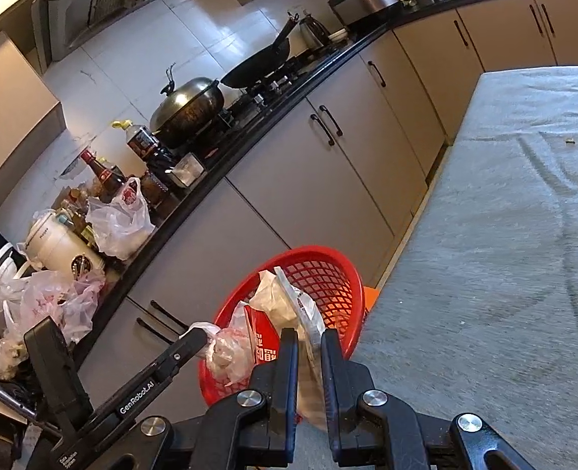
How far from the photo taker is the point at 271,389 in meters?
0.084

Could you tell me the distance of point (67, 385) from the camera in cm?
15.7

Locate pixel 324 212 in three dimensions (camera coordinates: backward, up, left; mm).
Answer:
(-999, 73, -115)

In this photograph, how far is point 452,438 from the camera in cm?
5.7

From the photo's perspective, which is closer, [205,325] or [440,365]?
[440,365]

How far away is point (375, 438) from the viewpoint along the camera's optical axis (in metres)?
0.063

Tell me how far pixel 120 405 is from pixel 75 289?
55.8 centimetres

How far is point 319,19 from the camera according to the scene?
1515mm

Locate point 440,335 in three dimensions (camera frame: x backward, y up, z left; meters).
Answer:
(-0.185, -0.068, -0.104)

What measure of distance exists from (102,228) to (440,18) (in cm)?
149.9

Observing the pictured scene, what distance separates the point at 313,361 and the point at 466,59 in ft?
4.954

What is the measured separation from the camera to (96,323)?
1.950 ft

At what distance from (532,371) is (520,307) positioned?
47mm

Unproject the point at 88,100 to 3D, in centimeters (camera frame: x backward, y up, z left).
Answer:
(-95.5, 54.5, 79.7)

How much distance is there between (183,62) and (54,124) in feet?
2.115

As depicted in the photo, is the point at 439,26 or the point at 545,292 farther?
the point at 439,26

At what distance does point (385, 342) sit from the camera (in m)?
0.210

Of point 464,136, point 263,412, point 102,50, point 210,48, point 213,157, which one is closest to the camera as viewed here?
point 263,412

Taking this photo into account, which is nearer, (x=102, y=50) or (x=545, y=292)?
(x=545, y=292)

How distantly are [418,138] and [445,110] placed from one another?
0.918 feet

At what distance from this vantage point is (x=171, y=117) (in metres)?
0.899

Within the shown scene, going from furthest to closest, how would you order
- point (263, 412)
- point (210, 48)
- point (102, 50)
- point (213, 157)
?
point (210, 48)
point (102, 50)
point (213, 157)
point (263, 412)

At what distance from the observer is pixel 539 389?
11.7 centimetres
